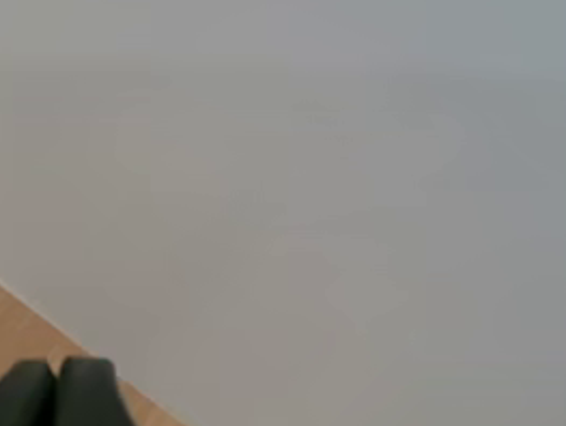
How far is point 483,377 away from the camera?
0.357m

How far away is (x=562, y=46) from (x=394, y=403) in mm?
189

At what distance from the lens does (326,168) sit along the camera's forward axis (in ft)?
1.061

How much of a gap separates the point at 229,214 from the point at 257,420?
138 millimetres

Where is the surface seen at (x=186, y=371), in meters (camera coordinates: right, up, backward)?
(-0.052, -0.083, -0.442)

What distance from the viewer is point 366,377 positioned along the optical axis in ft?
1.271

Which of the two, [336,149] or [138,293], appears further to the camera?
[138,293]

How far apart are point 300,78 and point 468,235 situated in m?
0.084

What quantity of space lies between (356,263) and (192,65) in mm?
104

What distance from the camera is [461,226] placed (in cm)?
31.6

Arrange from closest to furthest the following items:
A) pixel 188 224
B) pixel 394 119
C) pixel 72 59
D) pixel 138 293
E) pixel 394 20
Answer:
pixel 394 20, pixel 394 119, pixel 72 59, pixel 188 224, pixel 138 293

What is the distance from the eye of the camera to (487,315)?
336mm

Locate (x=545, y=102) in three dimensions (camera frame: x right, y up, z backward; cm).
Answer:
(8.1, 3.5, -27.6)

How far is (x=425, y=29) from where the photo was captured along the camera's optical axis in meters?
0.273

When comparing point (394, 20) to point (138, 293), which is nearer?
point (394, 20)

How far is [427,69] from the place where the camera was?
0.282 metres

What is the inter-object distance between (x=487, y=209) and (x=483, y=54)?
0.060 metres

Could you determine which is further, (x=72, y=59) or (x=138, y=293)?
(x=138, y=293)

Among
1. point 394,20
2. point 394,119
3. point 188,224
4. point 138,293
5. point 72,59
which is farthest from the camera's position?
point 138,293

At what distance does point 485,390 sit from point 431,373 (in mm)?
22

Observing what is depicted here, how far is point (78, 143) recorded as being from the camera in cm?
36.7

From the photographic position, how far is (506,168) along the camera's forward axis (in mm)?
295

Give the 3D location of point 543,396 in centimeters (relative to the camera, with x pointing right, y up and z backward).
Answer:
(10.1, -7.2, -35.1)
